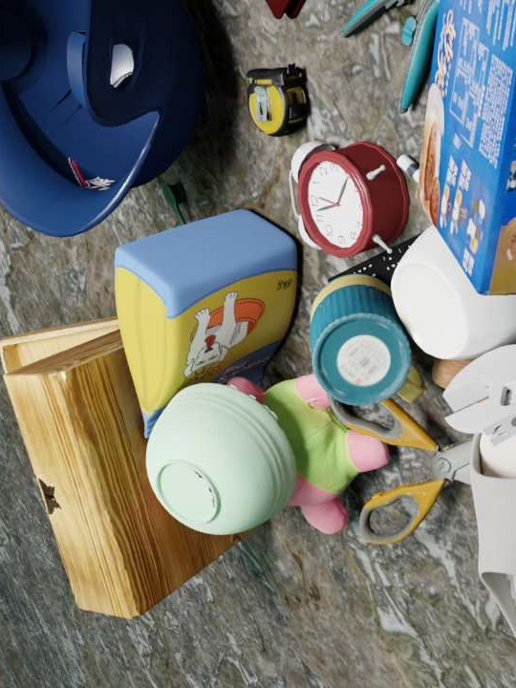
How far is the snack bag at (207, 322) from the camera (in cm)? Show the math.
Edges: (147, 236), (147, 437)
Physical span: about 20.2 cm
Apparent span = 437 - 236 = 201 px
Focal length: about 880 px
Depth = focal length * physical span / apparent span = 880 * 20.2 / 201 = 88.4 cm
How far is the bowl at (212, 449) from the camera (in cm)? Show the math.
Edges: (219, 383), (219, 535)
Physical span: about 14.2 cm
Apparent span = 535 - 383 = 152 px
Depth = focal length * physical span / apparent span = 880 * 14.2 / 152 = 82.2 cm
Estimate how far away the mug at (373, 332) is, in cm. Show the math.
Edges: (365, 274), (365, 405)
Physical span: about 10.9 cm
Apparent span = 405 - 274 = 131 px
Depth = focal length * physical span / apparent span = 880 * 10.9 / 131 = 73.2 cm
